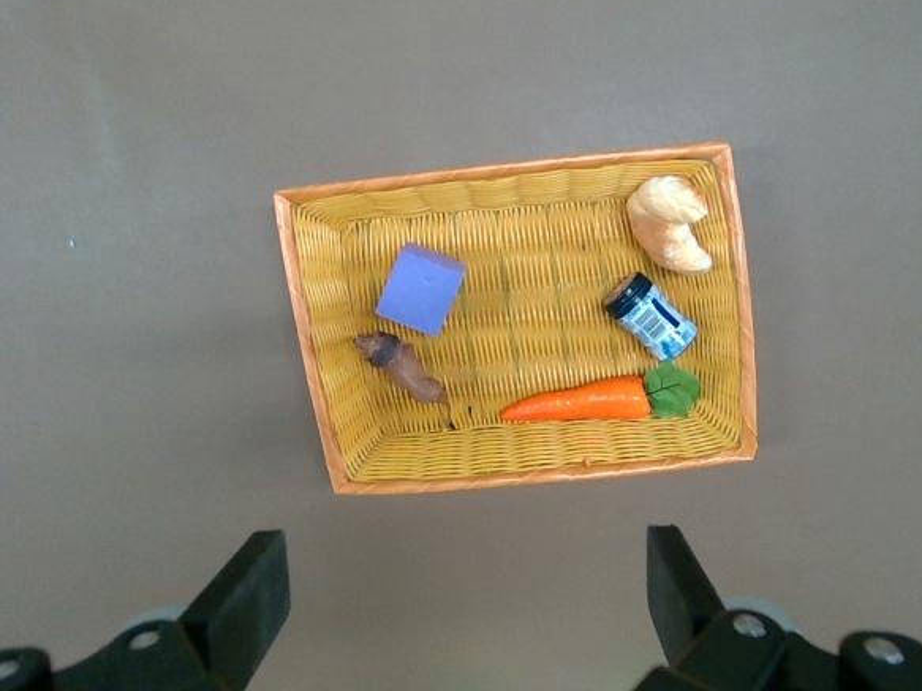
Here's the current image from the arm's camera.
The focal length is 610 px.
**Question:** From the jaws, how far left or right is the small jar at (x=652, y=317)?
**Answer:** Right 14.2 cm.

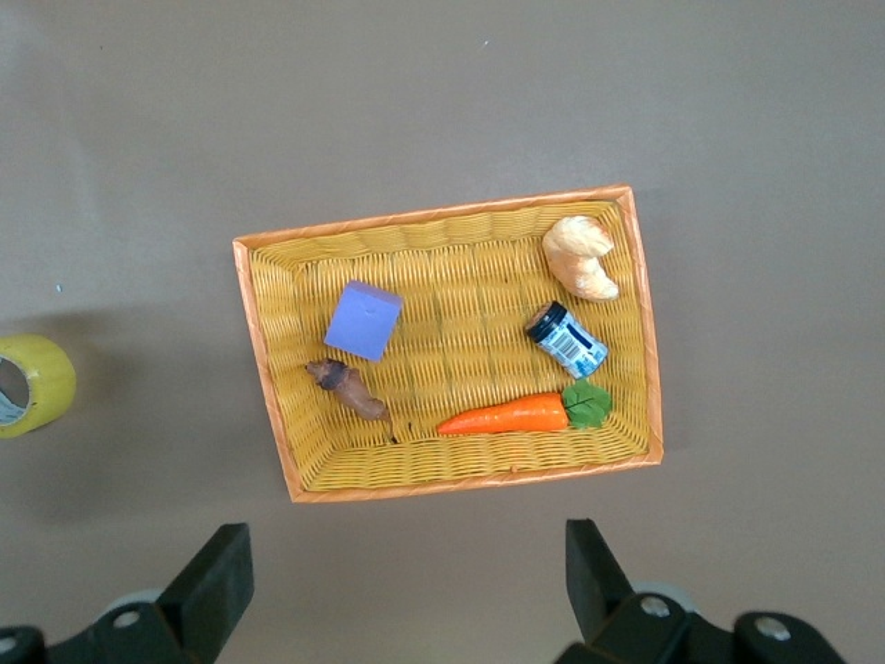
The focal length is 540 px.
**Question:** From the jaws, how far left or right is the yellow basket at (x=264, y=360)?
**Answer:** Left 16.6 cm.

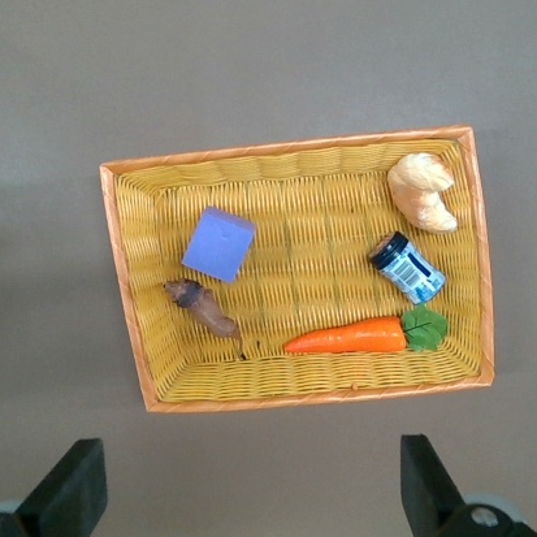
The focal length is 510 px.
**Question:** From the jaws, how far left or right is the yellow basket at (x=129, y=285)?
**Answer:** Left 15.6 cm.

